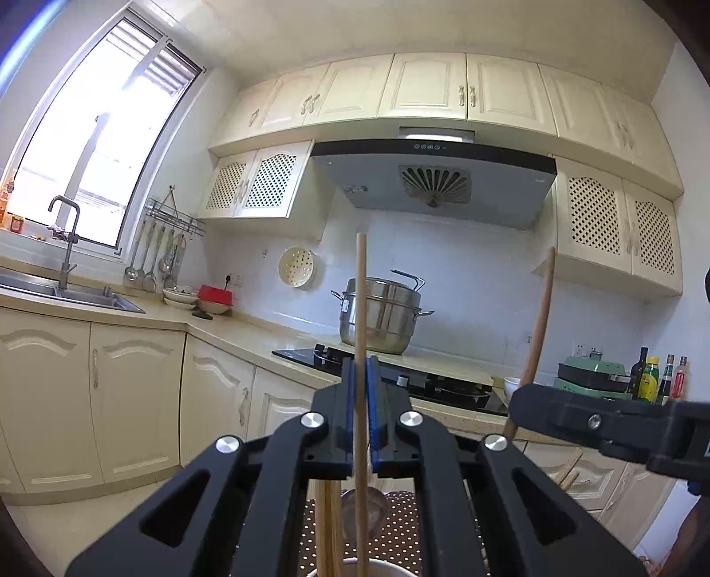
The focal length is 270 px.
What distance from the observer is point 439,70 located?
878 mm

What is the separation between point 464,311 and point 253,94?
178.7 centimetres

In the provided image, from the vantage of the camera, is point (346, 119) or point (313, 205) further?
point (313, 205)

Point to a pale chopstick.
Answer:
(360, 289)

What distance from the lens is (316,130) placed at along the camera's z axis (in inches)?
43.13

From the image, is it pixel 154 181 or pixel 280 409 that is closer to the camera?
pixel 280 409

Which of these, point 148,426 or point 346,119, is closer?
point 148,426

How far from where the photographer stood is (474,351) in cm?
110.2

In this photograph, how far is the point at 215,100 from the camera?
124.5 centimetres

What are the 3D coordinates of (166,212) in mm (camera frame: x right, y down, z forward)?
(-1076, -478, 1216)

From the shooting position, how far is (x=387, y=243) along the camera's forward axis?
1317 mm

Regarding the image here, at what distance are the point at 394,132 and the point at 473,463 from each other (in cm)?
121.8

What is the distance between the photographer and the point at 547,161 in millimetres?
628

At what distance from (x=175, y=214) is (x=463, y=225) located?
5.103ft

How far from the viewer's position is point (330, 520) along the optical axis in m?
0.114

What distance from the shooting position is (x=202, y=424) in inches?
34.19

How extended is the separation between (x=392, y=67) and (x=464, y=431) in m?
1.495

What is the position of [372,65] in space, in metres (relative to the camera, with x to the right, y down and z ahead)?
(0.077, -1.173, 1.012)
